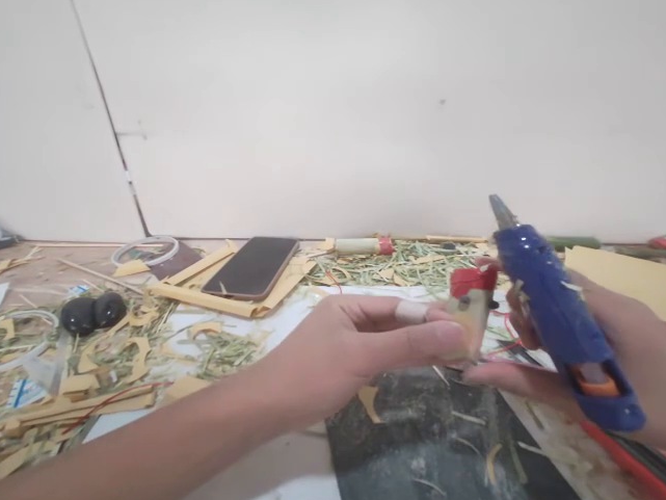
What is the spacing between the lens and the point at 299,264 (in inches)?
17.12

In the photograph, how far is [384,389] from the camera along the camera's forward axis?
28.3 cm

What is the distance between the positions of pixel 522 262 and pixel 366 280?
0.28 metres

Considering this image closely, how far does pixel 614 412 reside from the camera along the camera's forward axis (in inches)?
5.29

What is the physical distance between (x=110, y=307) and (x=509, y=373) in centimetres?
37.1

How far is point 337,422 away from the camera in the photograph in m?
0.26

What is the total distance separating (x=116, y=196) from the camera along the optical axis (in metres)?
0.46

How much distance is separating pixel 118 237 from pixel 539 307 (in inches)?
21.74

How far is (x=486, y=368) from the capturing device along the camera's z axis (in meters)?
0.18

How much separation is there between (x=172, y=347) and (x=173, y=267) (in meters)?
0.16

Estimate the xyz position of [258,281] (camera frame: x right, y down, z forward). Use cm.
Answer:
(-8.8, 4.8, 39.5)

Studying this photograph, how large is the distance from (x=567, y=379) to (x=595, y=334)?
0.105 ft

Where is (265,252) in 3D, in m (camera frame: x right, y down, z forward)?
(-0.094, 0.003, 0.463)

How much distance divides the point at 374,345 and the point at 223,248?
36.4 centimetres

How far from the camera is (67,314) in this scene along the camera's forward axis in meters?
0.34

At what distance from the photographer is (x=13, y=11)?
319 millimetres

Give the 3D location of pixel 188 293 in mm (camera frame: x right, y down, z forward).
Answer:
(-165, 64, 385)

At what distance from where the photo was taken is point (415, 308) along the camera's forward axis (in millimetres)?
188
